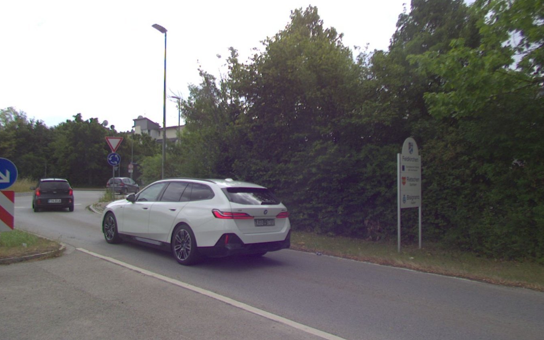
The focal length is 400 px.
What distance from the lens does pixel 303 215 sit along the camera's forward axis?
276 inches

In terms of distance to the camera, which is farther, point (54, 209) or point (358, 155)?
point (54, 209)

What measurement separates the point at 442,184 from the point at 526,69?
3223mm

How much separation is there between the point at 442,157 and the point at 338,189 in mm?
2703

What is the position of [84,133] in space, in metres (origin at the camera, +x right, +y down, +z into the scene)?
(-23.78, -4.44, 49.79)

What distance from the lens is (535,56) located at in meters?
8.25

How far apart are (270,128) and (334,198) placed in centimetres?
287

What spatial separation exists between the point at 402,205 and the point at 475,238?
1.98 metres

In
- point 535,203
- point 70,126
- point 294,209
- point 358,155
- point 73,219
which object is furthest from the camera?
point 70,126

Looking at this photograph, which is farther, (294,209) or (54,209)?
(54,209)

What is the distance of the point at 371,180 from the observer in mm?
10785

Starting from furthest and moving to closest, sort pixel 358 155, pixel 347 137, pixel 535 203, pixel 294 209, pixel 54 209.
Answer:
pixel 54 209 > pixel 347 137 > pixel 358 155 > pixel 535 203 > pixel 294 209

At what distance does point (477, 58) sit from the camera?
7877 millimetres

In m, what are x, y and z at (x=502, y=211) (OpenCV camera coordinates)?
(5.10, 0.89, 9.14)

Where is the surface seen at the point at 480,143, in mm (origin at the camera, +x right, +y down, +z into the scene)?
(5002, -623, 9903)

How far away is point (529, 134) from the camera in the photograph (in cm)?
836

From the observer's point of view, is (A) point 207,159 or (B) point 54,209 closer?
(A) point 207,159

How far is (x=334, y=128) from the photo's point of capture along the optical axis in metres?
12.1

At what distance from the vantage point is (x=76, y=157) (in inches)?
1997

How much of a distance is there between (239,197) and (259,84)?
232 inches

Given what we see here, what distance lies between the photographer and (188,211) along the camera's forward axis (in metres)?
6.83

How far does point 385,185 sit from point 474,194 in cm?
209

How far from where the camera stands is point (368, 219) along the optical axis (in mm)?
11173
